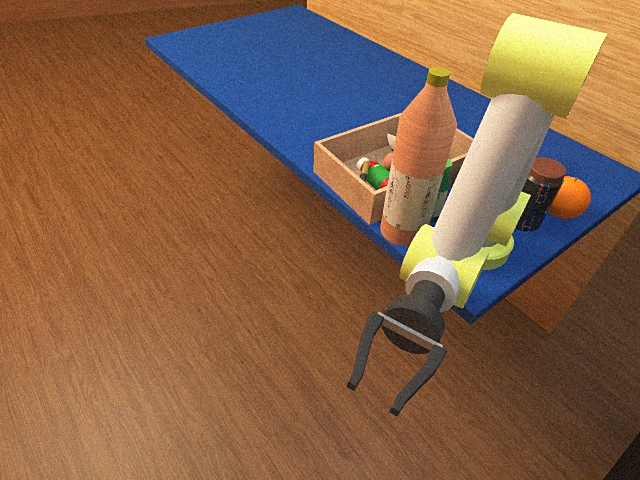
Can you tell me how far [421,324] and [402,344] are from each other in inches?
1.93

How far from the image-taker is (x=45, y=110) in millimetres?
2371

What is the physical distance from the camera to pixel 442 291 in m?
0.595

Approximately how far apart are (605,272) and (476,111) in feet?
3.112

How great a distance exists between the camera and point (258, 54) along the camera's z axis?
4.555 ft

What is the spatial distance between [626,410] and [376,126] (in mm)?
1119

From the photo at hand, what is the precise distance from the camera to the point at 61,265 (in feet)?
5.288

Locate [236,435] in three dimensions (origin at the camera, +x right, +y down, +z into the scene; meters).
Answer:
(-0.228, 0.534, 1.205)

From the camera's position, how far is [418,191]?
0.721 metres

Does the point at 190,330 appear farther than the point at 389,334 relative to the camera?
Yes

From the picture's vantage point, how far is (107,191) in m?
1.913

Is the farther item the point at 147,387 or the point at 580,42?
the point at 147,387

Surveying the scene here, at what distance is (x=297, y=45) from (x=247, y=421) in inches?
46.16

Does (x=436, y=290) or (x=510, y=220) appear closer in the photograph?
(x=436, y=290)

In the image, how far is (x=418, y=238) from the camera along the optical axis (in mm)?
641

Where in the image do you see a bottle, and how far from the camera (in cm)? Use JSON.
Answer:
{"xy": [419, 160], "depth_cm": 68.0}

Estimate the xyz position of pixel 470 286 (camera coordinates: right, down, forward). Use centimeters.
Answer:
(20.7, 6.4, 60.6)

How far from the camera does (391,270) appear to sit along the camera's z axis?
1643 millimetres
